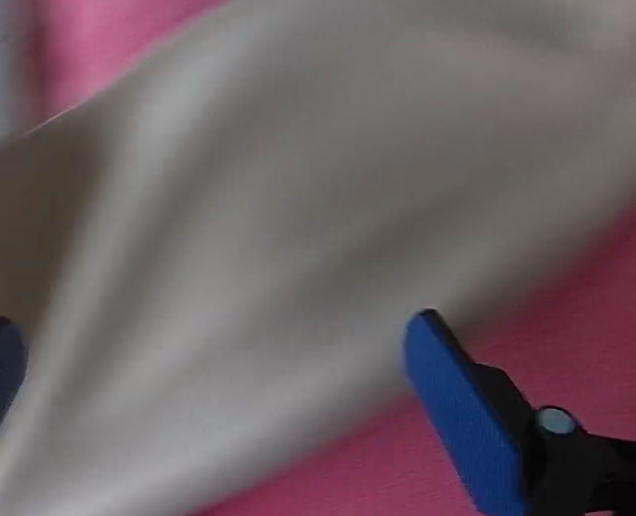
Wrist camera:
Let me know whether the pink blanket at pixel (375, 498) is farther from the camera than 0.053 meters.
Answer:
Yes.
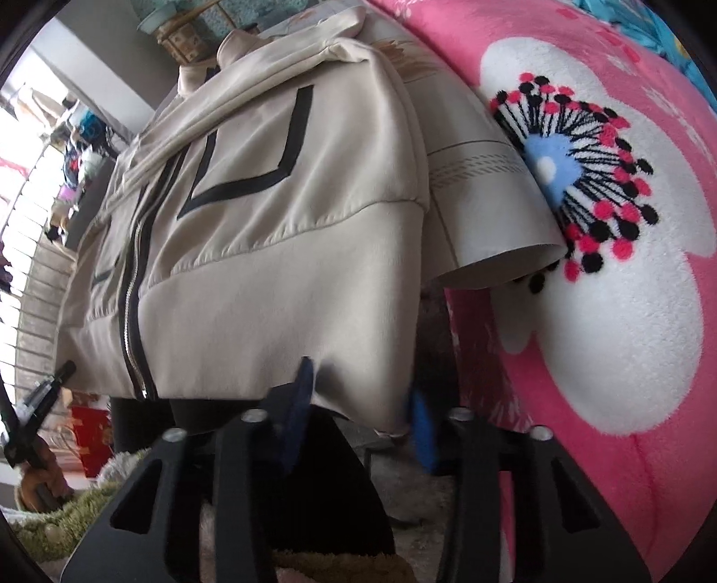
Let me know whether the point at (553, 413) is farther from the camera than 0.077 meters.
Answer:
Yes.
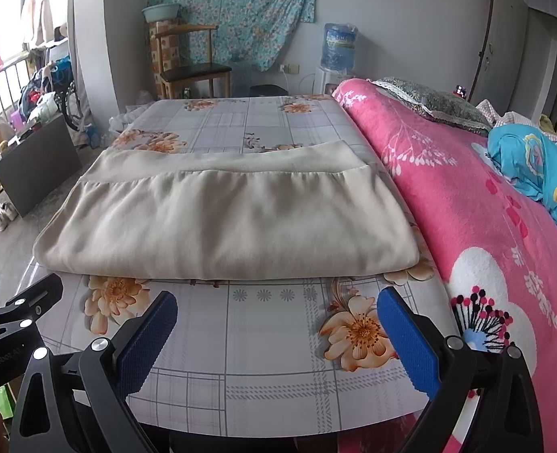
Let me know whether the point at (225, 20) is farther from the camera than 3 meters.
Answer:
No.
